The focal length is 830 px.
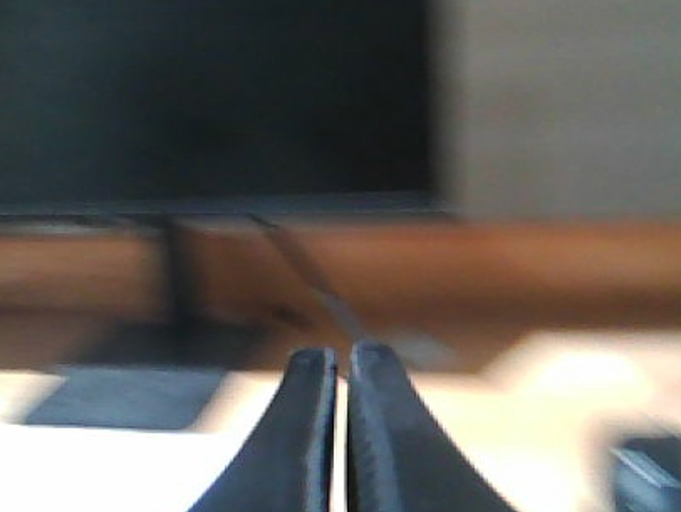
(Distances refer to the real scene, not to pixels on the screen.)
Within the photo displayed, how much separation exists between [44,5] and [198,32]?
121 mm

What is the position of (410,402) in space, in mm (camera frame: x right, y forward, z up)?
(8, 100, -17)

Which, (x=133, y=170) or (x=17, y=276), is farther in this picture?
(x=17, y=276)

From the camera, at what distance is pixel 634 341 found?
27.60 inches

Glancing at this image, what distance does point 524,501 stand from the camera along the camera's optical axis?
1.725 ft

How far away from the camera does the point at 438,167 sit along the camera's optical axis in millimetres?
571

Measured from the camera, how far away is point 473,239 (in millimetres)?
767

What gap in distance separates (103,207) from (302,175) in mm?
165

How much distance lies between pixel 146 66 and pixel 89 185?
0.107 m

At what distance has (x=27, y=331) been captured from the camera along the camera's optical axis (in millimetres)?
843

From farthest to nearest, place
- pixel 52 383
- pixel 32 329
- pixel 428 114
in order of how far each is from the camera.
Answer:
1. pixel 32 329
2. pixel 52 383
3. pixel 428 114

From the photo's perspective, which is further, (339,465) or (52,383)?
(52,383)

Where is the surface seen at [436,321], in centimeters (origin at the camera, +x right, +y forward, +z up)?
(9.0, 76.9, -6.1)

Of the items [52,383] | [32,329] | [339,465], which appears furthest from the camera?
[32,329]

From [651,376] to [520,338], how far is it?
116mm

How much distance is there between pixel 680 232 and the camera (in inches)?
28.58

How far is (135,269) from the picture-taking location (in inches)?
33.48

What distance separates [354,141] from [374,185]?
0.112 feet

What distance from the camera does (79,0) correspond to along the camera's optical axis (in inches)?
23.42

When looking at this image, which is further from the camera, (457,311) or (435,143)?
(457,311)

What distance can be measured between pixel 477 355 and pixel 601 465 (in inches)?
8.13

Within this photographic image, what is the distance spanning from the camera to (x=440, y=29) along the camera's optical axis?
54.7cm

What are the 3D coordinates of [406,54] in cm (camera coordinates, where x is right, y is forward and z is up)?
(4.5, 55.3, 13.6)
